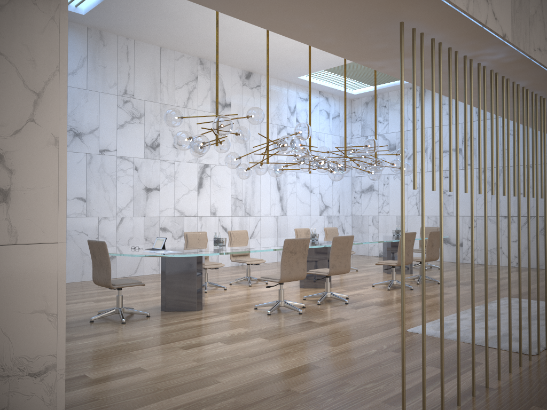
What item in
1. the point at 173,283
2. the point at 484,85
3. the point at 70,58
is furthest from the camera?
the point at 70,58

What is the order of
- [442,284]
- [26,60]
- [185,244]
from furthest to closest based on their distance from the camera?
[185,244] → [442,284] → [26,60]

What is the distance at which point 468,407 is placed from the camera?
3224 mm

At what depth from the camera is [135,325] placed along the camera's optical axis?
220 inches

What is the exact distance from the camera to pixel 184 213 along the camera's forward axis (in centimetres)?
1082

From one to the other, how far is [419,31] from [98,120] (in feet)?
25.6

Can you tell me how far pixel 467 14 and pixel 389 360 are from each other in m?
2.91

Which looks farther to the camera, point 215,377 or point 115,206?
point 115,206

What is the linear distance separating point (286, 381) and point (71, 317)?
3.49 m

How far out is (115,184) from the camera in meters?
9.68

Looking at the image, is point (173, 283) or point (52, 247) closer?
point (52, 247)

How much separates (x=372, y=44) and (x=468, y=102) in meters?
2.21

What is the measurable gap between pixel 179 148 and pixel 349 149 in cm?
423

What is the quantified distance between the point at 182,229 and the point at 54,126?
386 inches

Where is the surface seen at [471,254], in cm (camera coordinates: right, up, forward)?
(144, -36, 343)

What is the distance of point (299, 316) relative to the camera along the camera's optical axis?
6.05 metres

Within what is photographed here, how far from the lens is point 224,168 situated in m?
11.6

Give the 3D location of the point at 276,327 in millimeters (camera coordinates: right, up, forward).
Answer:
(34, -1420, 5487)

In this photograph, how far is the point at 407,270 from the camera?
10313 mm

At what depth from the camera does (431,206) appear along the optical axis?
13.3m

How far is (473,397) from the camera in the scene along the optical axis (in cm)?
339

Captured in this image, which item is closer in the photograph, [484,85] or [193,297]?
[484,85]

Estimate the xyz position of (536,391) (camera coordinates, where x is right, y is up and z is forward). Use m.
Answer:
(1.95, -1.39, 3.51)
